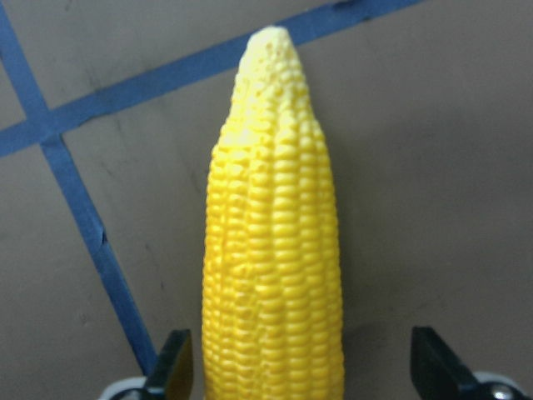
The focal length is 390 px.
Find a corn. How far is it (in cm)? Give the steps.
Position in the image: (272, 304)
Edges: (206, 213), (336, 213)
Apparent span = 336 - 206 = 130 px
Physical span ~ 4.3 cm
Depth = focal length * physical span / apparent span = 390 * 4.3 / 130 = 12.9 cm
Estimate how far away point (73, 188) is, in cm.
16.1
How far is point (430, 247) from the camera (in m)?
0.154
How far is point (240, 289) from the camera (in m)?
0.119
